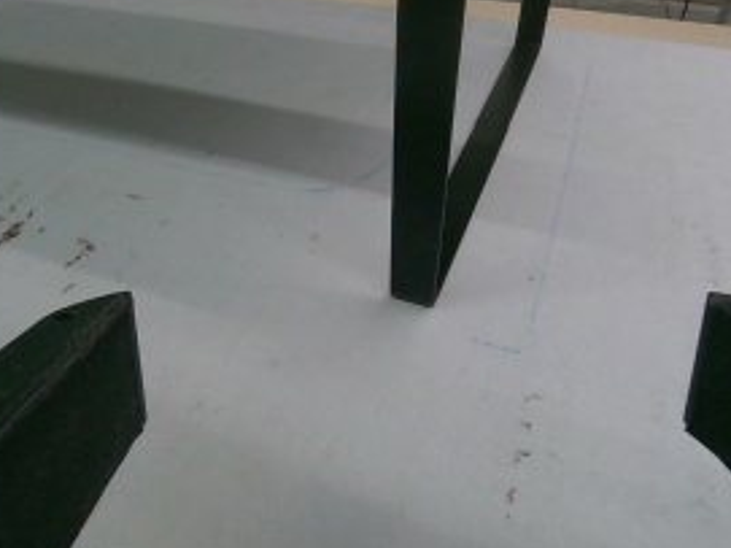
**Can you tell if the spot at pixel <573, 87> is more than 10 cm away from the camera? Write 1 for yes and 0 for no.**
1

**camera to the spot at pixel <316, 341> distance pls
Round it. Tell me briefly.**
About 18 cm.

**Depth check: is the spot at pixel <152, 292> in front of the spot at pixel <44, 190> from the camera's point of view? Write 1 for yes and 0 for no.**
1

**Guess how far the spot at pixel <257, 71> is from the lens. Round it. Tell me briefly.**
Roughly 31 cm from the viewpoint.

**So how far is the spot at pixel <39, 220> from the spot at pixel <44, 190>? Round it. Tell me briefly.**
My estimate is 2 cm.

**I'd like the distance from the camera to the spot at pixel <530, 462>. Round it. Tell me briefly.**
Approximately 15 cm.

